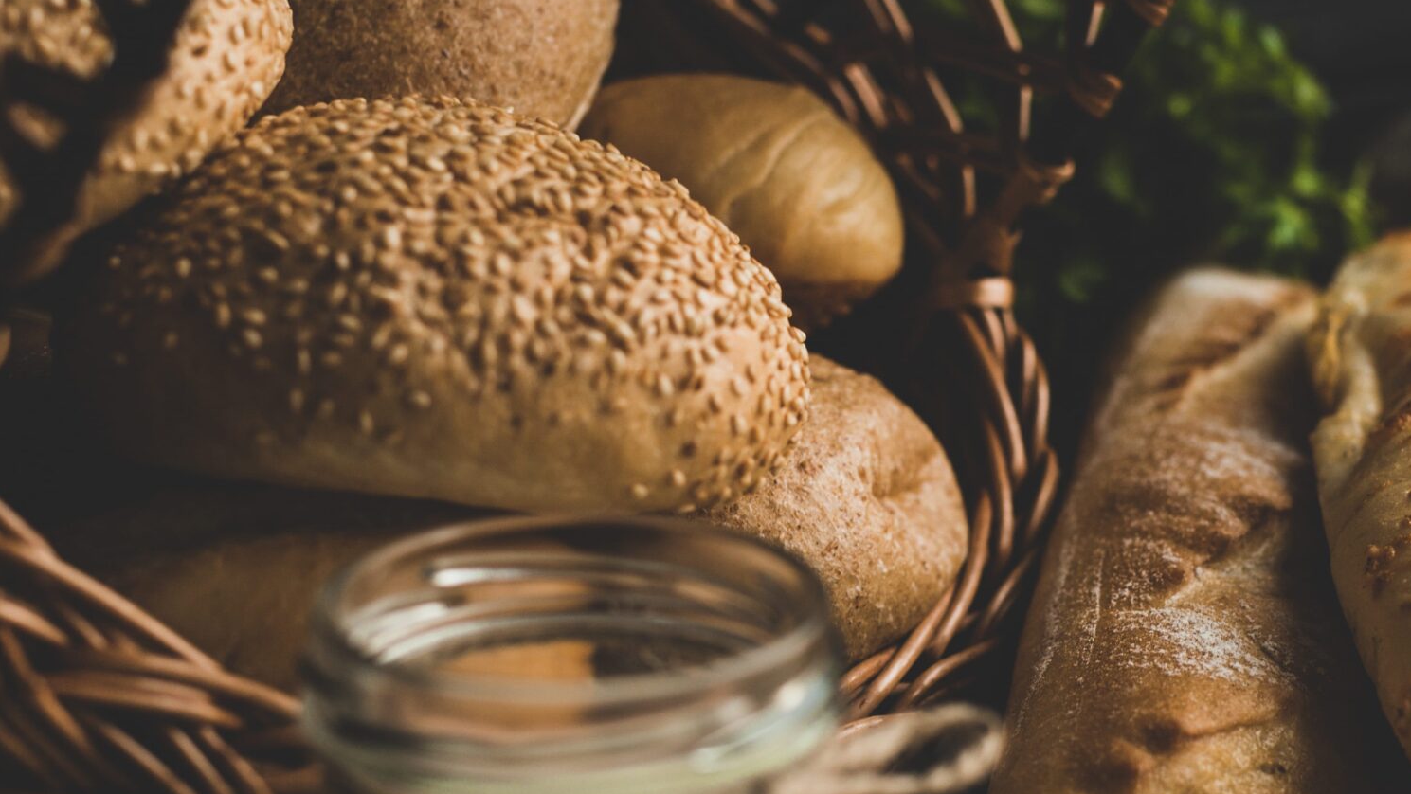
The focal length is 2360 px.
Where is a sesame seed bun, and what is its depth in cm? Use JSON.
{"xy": [443, 319], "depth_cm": 33.3}
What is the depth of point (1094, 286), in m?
0.543
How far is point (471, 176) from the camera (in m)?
0.349
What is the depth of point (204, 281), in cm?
33.1
